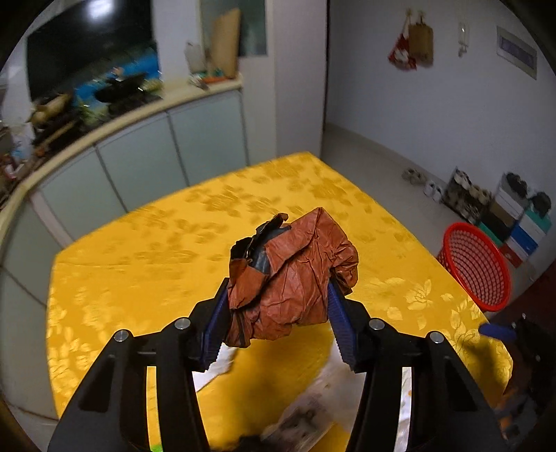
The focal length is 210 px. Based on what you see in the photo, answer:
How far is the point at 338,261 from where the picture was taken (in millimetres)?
113

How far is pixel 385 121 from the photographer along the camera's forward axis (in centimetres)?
169.7

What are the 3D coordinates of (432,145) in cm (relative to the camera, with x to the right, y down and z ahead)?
(138.3, -76.6, 143.2)

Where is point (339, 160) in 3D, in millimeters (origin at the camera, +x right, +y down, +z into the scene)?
(559, -641, 1804)

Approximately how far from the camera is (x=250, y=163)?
48.64 inches

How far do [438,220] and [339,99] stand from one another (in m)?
1.619

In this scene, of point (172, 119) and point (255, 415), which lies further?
point (172, 119)

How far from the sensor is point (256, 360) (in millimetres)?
198

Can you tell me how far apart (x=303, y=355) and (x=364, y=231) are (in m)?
0.208

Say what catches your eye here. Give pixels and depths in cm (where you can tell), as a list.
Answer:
- yellow tabletop [173,250]: 29.9 cm
- red basket [476,267]
- crumpled brown wrapper [295,274]: 10.3 cm

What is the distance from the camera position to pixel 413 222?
49.61 inches

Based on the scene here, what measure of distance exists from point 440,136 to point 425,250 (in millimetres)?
1771

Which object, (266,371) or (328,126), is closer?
(266,371)

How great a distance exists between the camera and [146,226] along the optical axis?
334 mm

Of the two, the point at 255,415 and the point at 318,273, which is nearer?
the point at 318,273

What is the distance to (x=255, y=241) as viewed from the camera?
0.106 meters

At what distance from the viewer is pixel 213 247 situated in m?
0.304

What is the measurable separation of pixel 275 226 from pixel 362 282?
195 millimetres
